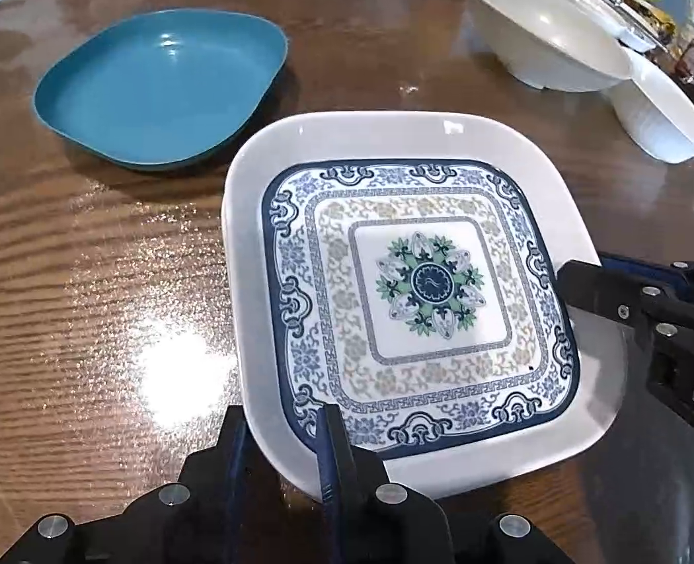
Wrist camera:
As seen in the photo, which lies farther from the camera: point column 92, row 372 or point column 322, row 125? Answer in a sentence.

Point column 322, row 125, it's more distant.

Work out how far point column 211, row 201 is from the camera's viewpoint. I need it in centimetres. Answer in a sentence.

Point column 211, row 201 sits about 17.0 cm away.

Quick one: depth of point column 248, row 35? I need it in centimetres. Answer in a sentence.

It's 20.6 cm away.

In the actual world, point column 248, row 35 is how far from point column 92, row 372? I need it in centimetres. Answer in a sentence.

It's about 20.2 cm.

